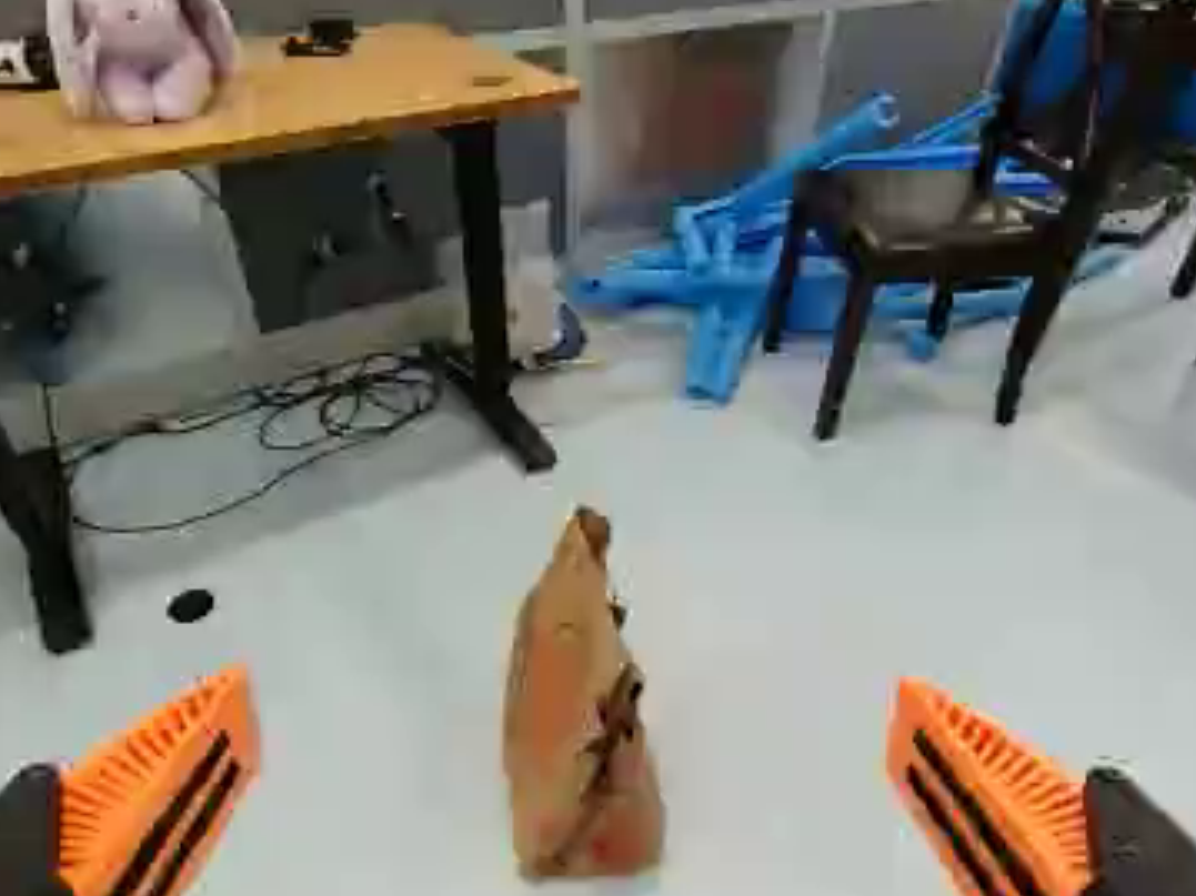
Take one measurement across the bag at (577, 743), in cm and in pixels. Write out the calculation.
Real span ≈ 42.2 cm
Opposite edges: (555, 544), (593, 878)
Apparent span = √((593 − 555)² + (878 − 544)²) = 336 px
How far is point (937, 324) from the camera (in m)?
1.998
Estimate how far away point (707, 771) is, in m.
1.115
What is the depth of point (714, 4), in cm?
197.2
